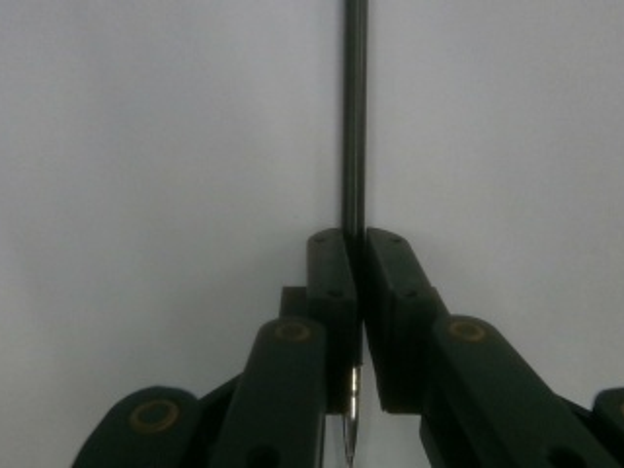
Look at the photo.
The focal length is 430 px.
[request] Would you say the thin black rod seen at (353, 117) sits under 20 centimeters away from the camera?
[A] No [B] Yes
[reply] B
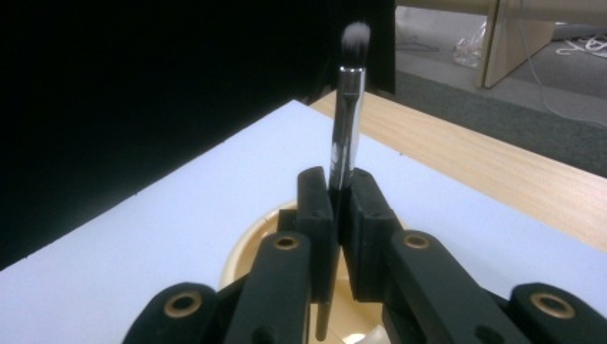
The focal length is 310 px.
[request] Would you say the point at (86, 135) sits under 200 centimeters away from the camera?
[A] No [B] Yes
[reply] B
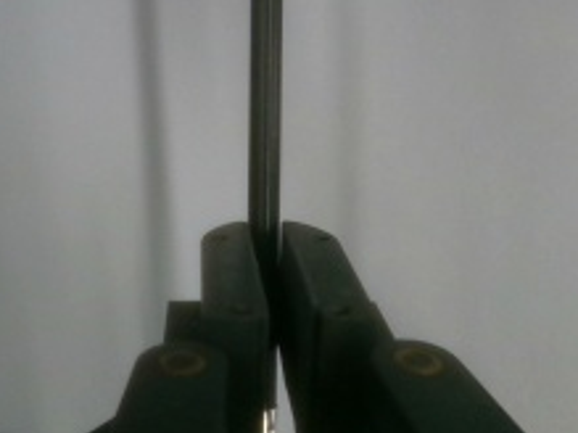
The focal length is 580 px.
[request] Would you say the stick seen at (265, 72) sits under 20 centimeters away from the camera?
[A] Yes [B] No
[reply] A
